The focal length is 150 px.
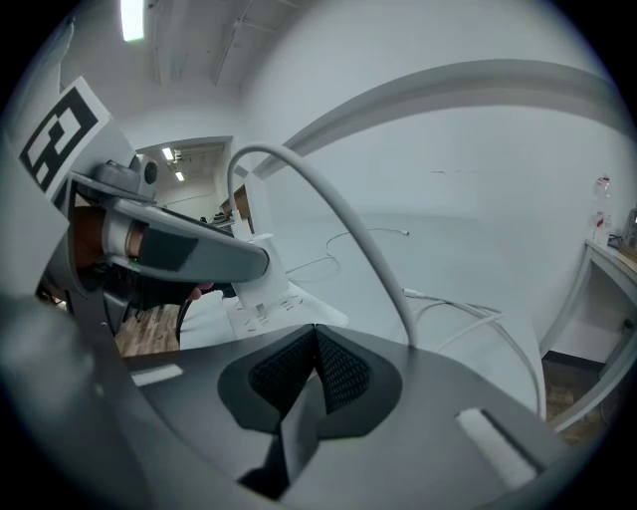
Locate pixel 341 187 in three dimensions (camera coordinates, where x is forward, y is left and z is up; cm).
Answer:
(117.6, -19.4, 53.0)

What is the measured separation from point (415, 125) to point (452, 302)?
987mm

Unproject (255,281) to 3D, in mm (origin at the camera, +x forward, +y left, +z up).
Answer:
(114, 50, -24)

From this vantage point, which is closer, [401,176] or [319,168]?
[401,176]

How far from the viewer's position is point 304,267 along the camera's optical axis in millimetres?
318

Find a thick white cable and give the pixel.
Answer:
[339,208]

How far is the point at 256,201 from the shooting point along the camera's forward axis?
2.409 meters

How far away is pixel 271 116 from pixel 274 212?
1382 mm

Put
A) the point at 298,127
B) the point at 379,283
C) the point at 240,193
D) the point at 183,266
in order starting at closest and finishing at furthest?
the point at 183,266, the point at 379,283, the point at 298,127, the point at 240,193

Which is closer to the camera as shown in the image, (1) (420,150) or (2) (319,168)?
(1) (420,150)

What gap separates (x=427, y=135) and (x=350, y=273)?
0.921 meters

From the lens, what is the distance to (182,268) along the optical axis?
2.44 inches

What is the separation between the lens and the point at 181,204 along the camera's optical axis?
14.479ft

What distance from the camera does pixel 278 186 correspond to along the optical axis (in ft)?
6.581

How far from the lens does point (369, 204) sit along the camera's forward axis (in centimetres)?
103.1

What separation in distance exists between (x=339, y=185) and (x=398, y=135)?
1.916ft

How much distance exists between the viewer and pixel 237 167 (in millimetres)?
2164

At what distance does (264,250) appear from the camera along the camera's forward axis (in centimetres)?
11.0
